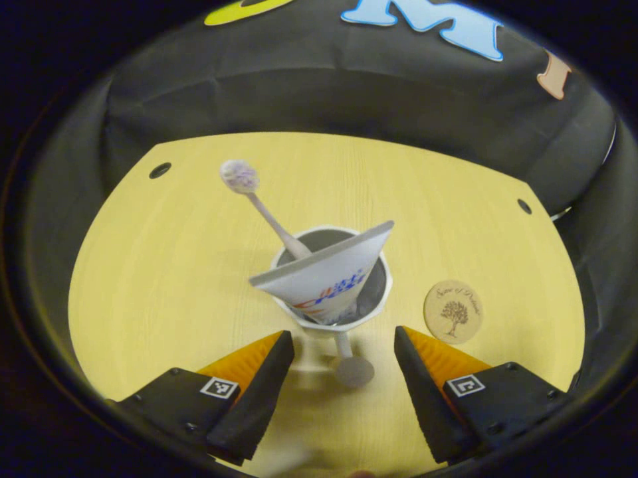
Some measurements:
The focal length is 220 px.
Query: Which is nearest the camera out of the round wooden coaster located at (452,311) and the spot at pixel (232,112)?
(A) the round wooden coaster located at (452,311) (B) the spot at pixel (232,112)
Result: (A)
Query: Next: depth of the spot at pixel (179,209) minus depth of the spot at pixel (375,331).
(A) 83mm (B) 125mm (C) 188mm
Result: (A)
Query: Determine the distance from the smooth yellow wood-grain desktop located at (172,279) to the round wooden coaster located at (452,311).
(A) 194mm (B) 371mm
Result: (B)
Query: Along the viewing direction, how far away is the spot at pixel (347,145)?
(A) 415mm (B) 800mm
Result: (A)
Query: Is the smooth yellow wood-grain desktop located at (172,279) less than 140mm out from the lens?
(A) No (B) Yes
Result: (A)
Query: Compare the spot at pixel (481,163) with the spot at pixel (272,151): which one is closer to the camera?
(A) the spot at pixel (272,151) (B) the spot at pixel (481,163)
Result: (A)
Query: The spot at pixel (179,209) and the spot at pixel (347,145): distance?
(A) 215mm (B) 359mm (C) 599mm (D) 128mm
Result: (B)
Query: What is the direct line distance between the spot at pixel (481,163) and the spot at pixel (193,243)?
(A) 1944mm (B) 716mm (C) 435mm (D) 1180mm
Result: (B)
